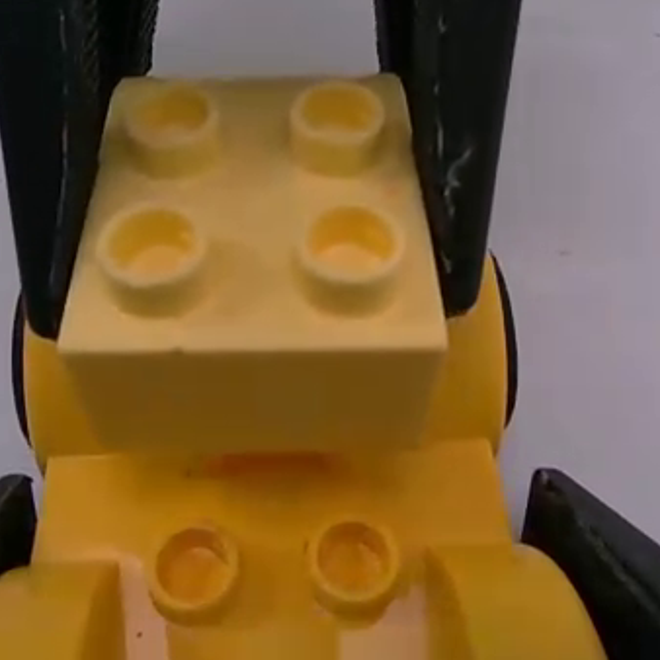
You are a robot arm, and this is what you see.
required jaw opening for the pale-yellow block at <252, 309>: 3.2 cm
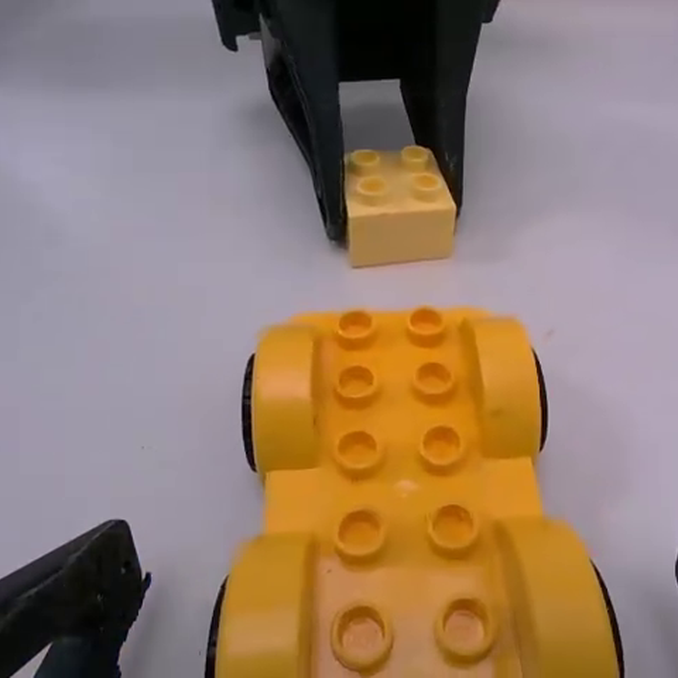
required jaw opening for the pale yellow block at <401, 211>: 3.1 cm
